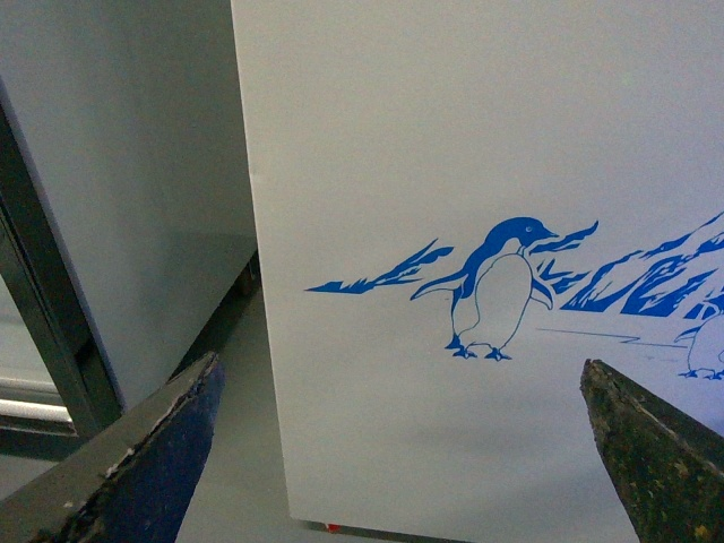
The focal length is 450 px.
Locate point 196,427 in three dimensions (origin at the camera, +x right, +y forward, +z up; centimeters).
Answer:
(-3.2, 8.7, -2.9)

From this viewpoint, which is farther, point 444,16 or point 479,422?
point 479,422

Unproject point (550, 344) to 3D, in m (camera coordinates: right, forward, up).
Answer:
(0.146, 0.347, -0.051)

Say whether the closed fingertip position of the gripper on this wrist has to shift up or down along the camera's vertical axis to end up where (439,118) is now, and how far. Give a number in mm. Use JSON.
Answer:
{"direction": "up", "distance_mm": 118}

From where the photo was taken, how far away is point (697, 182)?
0.904 feet

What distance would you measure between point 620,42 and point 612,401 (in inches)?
9.24

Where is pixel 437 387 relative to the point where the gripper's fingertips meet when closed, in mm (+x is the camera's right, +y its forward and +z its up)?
(56, 284, -72)

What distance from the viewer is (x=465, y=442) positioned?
41.5cm

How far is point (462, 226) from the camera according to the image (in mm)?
308

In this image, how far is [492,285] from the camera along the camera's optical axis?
32.9 centimetres

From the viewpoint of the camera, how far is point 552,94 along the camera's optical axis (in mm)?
259

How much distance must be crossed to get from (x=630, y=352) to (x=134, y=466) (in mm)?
365

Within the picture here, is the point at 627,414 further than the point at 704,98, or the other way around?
the point at 704,98

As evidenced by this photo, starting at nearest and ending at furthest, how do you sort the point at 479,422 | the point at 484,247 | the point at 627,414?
the point at 627,414
the point at 484,247
the point at 479,422

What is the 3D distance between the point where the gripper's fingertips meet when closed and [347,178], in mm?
217

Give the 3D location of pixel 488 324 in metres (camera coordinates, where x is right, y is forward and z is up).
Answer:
(0.097, 0.346, -0.035)

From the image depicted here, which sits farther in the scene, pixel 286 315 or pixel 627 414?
pixel 286 315

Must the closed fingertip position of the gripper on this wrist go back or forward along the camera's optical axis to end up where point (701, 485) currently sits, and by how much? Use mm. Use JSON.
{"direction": "back", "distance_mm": 32}

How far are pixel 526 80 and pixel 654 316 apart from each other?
196mm

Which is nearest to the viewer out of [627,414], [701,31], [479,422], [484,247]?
[627,414]

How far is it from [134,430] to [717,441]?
0.312 feet

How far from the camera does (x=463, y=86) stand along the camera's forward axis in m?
0.261

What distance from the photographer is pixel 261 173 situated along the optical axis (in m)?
0.305

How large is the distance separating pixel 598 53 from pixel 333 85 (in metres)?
0.150

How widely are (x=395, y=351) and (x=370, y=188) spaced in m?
0.141

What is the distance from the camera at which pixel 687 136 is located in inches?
10.36

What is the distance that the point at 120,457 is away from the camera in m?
0.068
